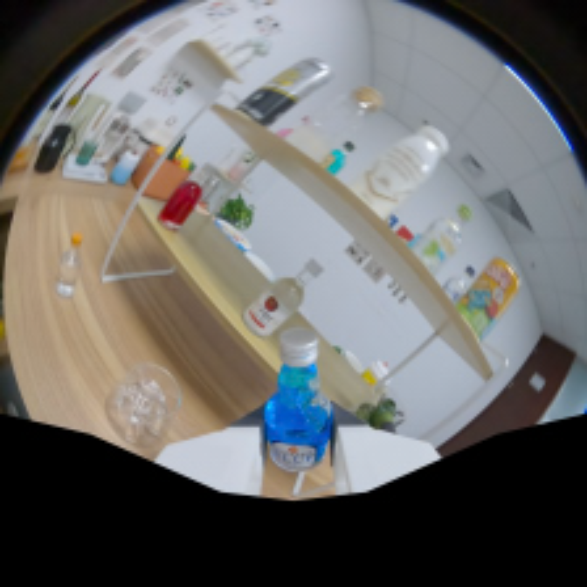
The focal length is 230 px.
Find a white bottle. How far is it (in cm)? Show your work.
Location: (284, 297)
Endpoints: (250, 329), (315, 264)
Apparent size = sqrt((315 - 250)**2 + (329 - 264)**2) = 92 px
Physical size ~ 9.6 cm
Distance = focal length * physical size / apparent size = 230 * 9.6 / 92 = 24.0 cm
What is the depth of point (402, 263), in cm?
19.6
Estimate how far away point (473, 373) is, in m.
1.785
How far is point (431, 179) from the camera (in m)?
1.683
